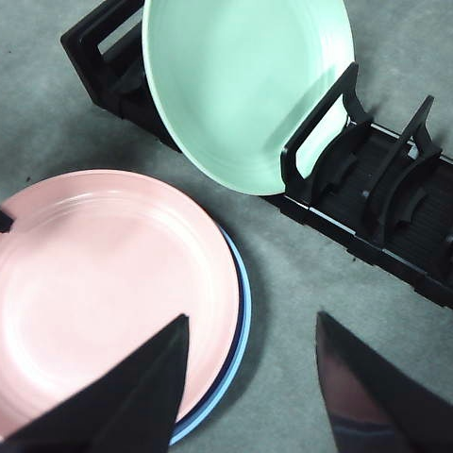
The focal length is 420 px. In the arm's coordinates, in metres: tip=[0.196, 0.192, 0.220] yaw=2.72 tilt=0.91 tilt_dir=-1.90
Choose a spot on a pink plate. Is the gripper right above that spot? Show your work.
Pink plate: at (108, 254)
Going straight down, the gripper lands at: (284, 416)
Offset right in the image ≈ -0.139 m
Offset up in the image ≈ 0.120 m
Image right, in the arm's axes = (cos(yaw), sin(yaw)) = (cos(2.72), sin(2.72)) = (-0.912, 0.409)
Image up, in the arm's axes = (-sin(yaw), cos(yaw)) = (-0.409, -0.912)
Move = offset right × image right + offset up × image up = -0.139 × (-0.912, 0.409) + 0.120 × (-0.409, -0.912) = (0.078, -0.166) m
Target = tip + move = (0.196, 0.192) + (0.078, -0.166) = (0.274, 0.026) m
Length of the move = √(0.078² + (-0.166)²) = 0.183 m
Lined up (within 0.02 m)? 0.183 ≥ 0.02, so no
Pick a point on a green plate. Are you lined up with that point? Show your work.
Green plate: at (238, 70)
Going straight down, the gripper lands at: (284, 416)
Offset right in the image ≈ -0.024 m
Offset up in the image ≈ 0.238 m
Image right, in the arm's axes = (cos(yaw), sin(yaw)) = (cos(2.72), sin(2.72)) = (-0.912, 0.409)
Image up, in the arm's axes = (-sin(yaw), cos(yaw)) = (-0.409, -0.912)
Move = offset right × image right + offset up × image up = -0.024 × (-0.912, 0.409) + 0.238 × (-0.409, -0.912) = (-0.075, -0.227) m
Target = tip + move = (0.196, 0.192) + (-0.075, -0.227) = (0.121, -0.035) m
Length of the move = √((-0.075)² + (-0.227)²) = 0.239 m
Lined up (within 0.02 m)? 0.239 ≥ 0.02, so no
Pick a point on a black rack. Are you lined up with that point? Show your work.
Black rack: at (393, 198)
Going straight down, the gripper lands at: (284, 416)
Offset right in the image ≈ 0.090 m
Offset up in the image ≈ 0.150 m
Image right, in the arm's axes = (cos(yaw), sin(yaw)) = (cos(2.72), sin(2.72)) = (-0.912, 0.409)
Image up, in the arm's axes = (-sin(yaw), cos(yaw)) = (-0.409, -0.912)
Move = offset right × image right + offset up × image up = 0.090 × (-0.912, 0.409) + 0.150 × (-0.409, -0.912) = (-0.143, -0.100) m
Target = tip + move = (0.196, 0.192) + (-0.143, -0.100) = (0.053, 0.092) m
Length of the move = √((-0.143)² + (-0.100)²) = 0.174 m
Lined up (within 0.02 m)? 0.174 ≥ 0.02, so no
